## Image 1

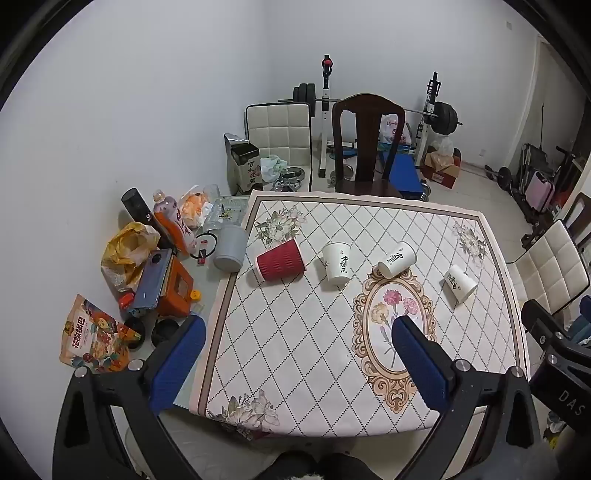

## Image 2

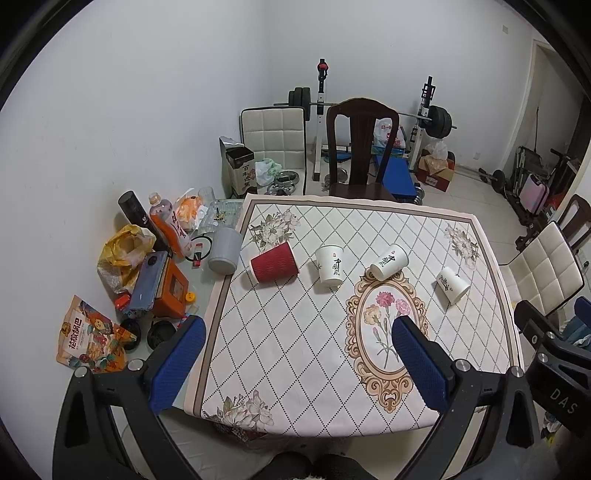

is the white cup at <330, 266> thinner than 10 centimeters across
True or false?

True.

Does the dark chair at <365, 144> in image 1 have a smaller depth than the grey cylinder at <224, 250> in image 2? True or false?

False.

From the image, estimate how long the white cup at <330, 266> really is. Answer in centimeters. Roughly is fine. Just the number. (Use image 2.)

10

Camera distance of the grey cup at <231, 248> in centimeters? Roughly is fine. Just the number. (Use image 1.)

55

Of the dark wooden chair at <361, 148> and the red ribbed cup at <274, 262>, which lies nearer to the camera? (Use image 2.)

red ribbed cup

